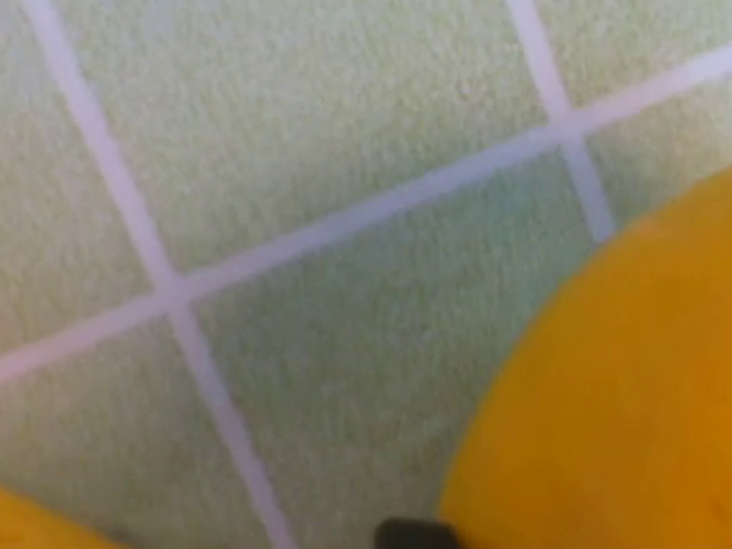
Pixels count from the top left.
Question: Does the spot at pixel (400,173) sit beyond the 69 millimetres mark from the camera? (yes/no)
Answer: Yes.

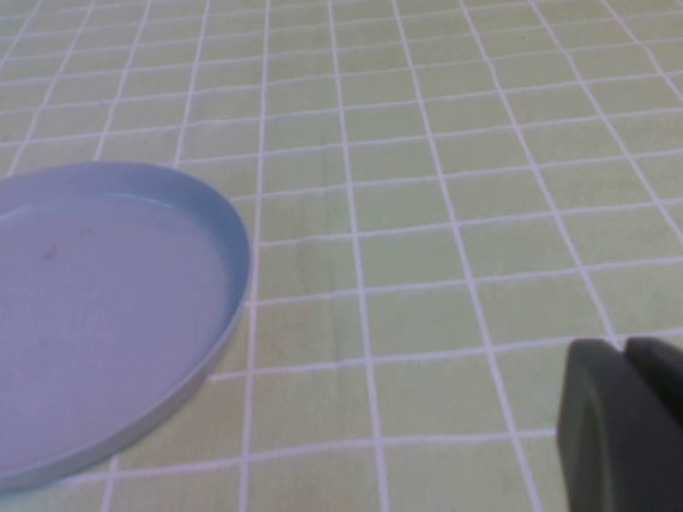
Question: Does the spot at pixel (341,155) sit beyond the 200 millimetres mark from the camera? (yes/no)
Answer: Yes.

